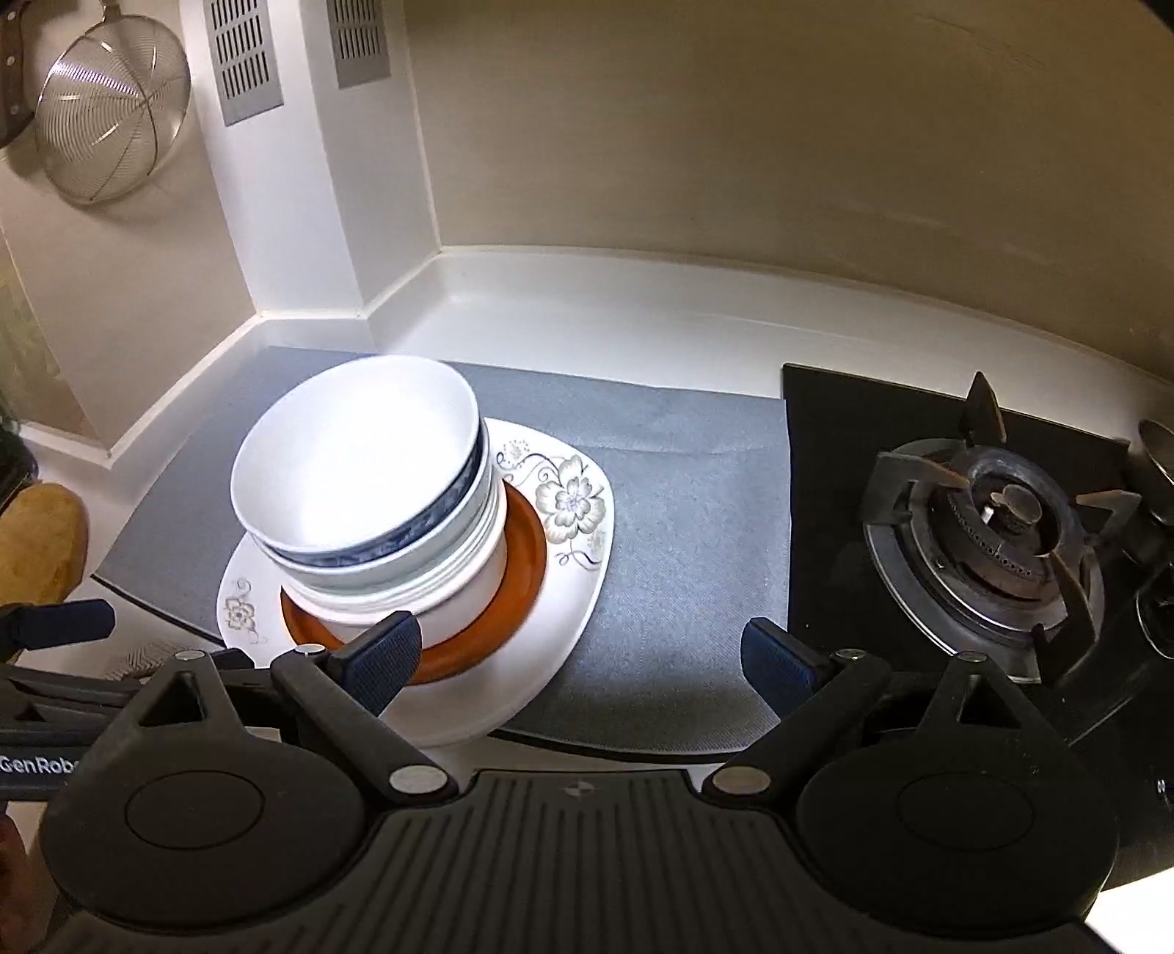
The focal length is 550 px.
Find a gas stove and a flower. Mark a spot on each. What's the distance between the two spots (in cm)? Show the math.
Gas stove: at (947, 525), depth ≈ 27.6 cm
Flower: at (569, 505), depth ≈ 29.9 cm
Difference across the image ≈ 22.6 cm
Depth difference = 29.9 - 27.6 = 2.3 cm
Total distance = √(difference across the image² + depth difference²) = √(22.6² + 2.3²) = 22.7 cm
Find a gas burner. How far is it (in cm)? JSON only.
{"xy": [980, 544], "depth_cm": 25.1}
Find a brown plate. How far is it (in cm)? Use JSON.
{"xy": [507, 610], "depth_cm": 25.9}
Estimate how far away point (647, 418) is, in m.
0.389
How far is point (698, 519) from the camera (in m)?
0.320
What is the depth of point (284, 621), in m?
0.250
